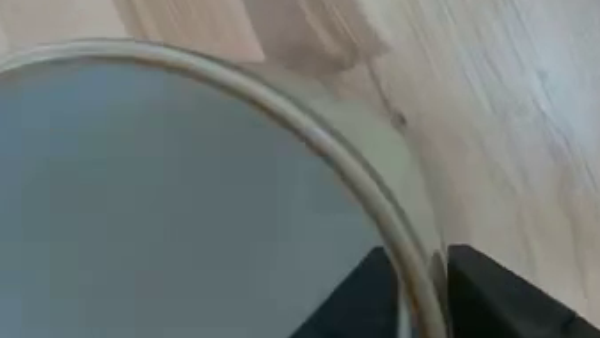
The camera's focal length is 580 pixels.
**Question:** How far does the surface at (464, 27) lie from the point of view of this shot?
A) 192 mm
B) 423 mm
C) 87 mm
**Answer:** A

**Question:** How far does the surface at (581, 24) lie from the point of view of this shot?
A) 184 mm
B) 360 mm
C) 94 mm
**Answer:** A

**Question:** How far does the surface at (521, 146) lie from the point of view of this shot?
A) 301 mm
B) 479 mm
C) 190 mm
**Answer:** C

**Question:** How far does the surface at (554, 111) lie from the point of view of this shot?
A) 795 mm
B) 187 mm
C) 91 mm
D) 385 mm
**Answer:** B

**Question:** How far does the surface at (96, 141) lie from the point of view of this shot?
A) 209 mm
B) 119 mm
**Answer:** B

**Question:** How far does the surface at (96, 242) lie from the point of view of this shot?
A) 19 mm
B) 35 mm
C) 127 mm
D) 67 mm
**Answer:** C

